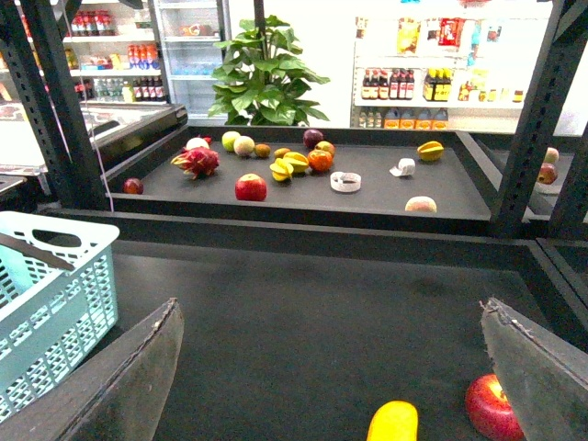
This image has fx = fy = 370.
Question: Gripper-to-mango at (394, 422) alignment offset, please.
Answer: right 119 millimeters / down 380 millimeters

Question: What's the approach distance from the fingertips to the mango at (394, 422)?
Answer: approx. 200 millimeters

